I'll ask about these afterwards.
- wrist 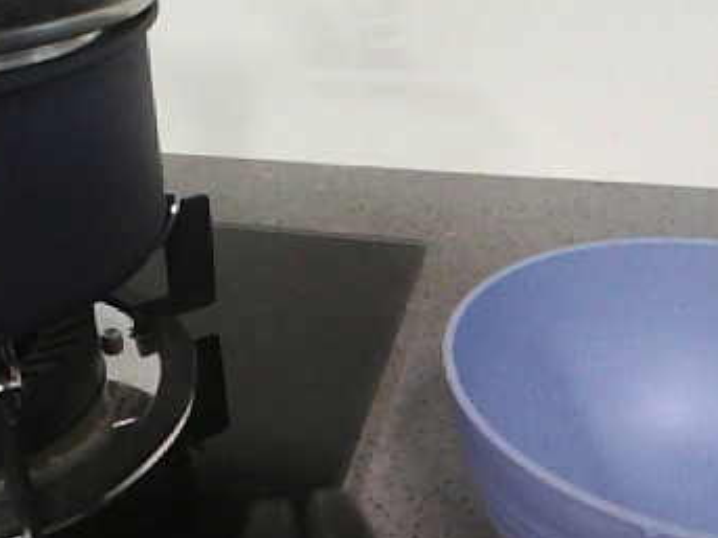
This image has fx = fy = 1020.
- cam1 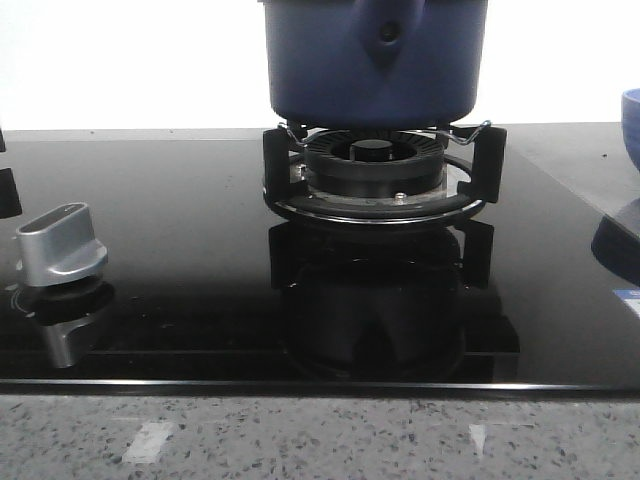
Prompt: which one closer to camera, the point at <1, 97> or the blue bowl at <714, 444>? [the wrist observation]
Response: The point at <1, 97>.

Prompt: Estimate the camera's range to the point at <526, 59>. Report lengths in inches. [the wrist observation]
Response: 22.3 inches.

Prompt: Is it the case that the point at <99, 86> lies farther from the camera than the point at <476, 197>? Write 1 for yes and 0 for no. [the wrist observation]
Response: 0

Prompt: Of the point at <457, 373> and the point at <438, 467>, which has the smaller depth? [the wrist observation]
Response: The point at <457, 373>.

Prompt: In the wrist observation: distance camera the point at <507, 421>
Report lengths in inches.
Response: 12.4 inches.

